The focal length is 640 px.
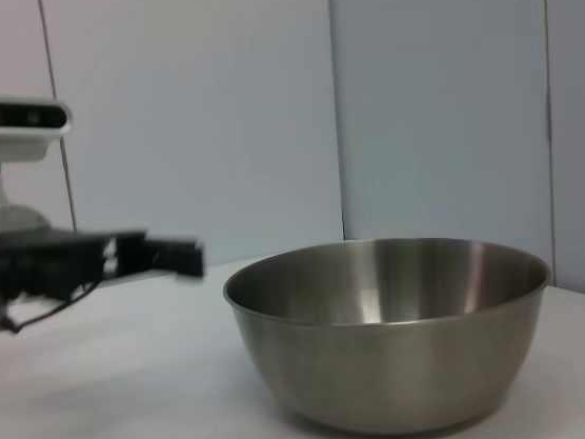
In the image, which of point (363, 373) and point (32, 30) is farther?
point (32, 30)

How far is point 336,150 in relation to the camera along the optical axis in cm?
102.5

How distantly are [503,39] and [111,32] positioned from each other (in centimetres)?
48.8

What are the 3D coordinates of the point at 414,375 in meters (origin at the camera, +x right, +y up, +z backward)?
(0.068, -0.087, -0.359)

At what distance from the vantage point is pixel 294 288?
53.7 cm

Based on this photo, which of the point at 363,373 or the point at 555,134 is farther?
the point at 555,134

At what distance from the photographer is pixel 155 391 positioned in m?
0.51

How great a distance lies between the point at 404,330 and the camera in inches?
13.58

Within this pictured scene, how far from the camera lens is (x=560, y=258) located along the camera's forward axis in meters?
0.68

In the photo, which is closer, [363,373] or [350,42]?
[363,373]

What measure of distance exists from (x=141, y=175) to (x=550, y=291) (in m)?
0.54

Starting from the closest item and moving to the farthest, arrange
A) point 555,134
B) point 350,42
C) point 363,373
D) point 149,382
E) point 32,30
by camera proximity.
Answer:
point 363,373 < point 149,382 < point 555,134 < point 32,30 < point 350,42

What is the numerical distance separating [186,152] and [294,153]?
0.17 meters

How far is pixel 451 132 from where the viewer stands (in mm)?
794

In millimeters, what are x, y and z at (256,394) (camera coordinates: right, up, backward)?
(-28, -134, -487)

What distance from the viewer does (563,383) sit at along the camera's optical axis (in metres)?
0.46

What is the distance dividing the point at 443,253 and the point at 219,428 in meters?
0.23

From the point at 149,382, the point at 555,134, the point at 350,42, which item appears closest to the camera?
the point at 149,382

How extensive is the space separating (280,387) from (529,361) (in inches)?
8.70

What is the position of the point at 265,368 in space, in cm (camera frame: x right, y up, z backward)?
(-1.7, -9.5, -40.4)

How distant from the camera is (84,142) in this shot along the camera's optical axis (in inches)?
33.23

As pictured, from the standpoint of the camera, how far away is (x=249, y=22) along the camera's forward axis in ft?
3.03

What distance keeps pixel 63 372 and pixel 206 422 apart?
187mm
